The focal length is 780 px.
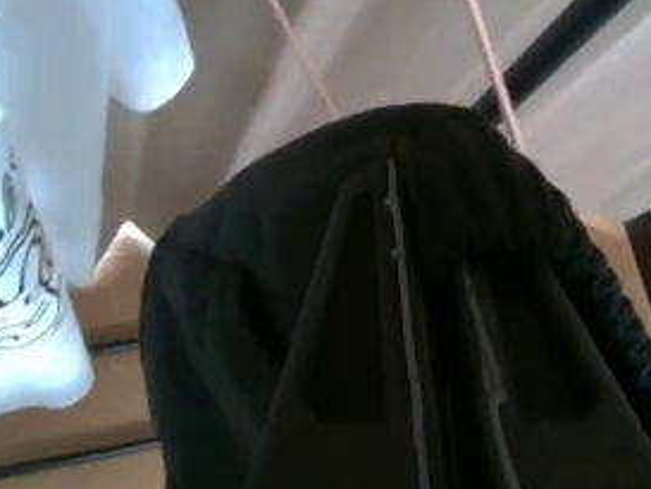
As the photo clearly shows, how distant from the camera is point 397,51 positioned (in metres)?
0.843

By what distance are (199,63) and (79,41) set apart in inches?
10.26

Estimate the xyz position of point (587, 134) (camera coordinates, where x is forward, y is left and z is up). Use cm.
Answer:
(118.9, -40.9, 17.1)

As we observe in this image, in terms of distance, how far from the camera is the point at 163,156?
3.472ft

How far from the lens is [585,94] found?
3.342ft

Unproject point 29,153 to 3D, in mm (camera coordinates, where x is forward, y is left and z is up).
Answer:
(593, 220, 68)

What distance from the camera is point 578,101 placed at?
103.3cm

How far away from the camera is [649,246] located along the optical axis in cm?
167.2

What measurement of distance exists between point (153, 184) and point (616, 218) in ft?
3.431

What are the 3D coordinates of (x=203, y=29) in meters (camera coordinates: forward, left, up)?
(0.752, 0.116, 0.207)

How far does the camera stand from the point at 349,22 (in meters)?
0.816

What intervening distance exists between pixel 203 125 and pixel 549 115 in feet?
1.593

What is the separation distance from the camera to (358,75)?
0.909 metres

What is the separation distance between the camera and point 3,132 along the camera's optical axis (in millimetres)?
476

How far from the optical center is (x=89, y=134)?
706mm

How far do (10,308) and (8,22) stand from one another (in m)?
0.234
